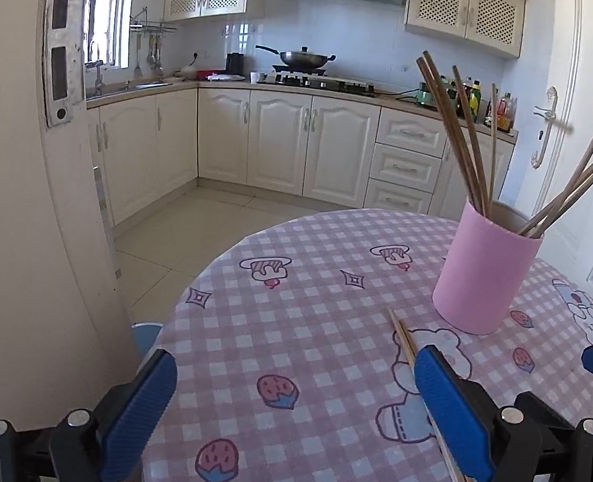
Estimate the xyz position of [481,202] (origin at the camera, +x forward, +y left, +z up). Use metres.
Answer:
(0.231, -0.150, 0.033)

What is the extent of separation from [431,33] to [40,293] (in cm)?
229.1

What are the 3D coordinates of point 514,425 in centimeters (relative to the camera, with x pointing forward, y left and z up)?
(5.8, -5.7, -4.6)

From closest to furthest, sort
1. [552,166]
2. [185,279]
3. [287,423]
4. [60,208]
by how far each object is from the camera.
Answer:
1. [287,423]
2. [60,208]
3. [552,166]
4. [185,279]

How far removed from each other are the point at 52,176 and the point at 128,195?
162.9cm

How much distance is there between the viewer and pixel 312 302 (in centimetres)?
28.8

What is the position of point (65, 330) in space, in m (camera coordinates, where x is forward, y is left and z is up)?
(0.220, 0.201, -0.074)

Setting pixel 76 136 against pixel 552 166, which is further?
pixel 552 166

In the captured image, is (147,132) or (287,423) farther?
(147,132)

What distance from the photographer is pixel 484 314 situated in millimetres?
252

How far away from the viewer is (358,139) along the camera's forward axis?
1799 millimetres

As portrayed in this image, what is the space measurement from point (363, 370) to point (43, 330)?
0.26 m

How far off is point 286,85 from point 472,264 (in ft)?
5.99

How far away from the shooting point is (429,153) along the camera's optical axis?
1691mm

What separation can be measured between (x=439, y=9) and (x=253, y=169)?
5.375 feet

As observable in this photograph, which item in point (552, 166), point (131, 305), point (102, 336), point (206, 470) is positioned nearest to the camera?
point (206, 470)

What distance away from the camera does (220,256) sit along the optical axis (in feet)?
1.11

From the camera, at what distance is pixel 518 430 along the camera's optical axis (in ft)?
0.18

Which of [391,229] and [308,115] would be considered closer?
[391,229]

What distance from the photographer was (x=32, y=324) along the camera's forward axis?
18.1 centimetres

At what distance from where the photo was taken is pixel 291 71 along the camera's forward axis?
1920 mm

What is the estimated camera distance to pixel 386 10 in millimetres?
1768

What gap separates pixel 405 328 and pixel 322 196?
1830mm
